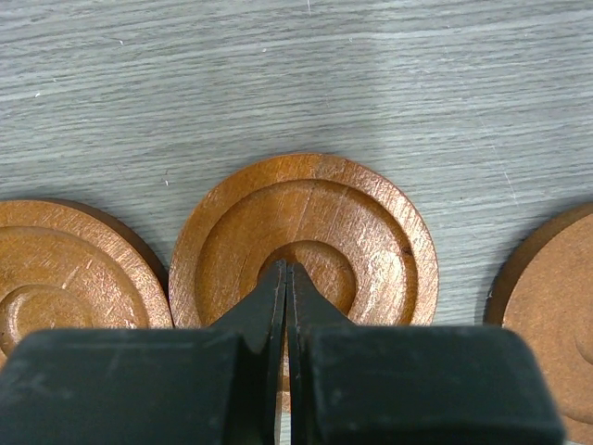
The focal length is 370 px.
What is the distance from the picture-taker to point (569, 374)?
156 mm

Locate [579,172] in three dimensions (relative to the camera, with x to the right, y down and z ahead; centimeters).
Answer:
(12.1, -2.3, 15.2)

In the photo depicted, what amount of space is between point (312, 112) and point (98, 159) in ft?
0.289

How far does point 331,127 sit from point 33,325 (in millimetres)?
148

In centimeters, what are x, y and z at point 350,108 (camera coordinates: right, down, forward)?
(2.4, -4.7, 14.5)

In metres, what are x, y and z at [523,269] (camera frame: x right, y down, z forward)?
(0.094, 0.017, 0.146)

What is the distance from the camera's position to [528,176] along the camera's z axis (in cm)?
15.1

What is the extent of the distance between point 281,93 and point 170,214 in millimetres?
66

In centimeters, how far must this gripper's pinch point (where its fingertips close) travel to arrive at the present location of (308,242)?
1.5

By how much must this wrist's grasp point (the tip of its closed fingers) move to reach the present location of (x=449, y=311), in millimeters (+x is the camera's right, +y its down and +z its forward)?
(72, 20, 11)

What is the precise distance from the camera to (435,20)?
0.461ft

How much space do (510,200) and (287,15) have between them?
0.118m

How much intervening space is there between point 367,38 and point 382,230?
75 millimetres

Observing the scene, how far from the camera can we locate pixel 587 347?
155 mm

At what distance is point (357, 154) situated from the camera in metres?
0.148

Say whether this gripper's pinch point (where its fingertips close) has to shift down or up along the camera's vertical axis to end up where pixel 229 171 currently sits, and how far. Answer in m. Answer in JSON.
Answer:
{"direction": "up", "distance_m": 0.040}

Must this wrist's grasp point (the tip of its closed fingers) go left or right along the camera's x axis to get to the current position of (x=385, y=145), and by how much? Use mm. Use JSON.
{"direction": "right", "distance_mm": 41}

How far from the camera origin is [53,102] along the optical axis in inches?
5.57

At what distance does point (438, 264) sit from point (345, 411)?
14.1 cm

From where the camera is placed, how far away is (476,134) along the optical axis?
0.148 meters

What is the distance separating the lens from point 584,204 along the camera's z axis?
0.152 meters

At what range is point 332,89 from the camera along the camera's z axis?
0.144 meters
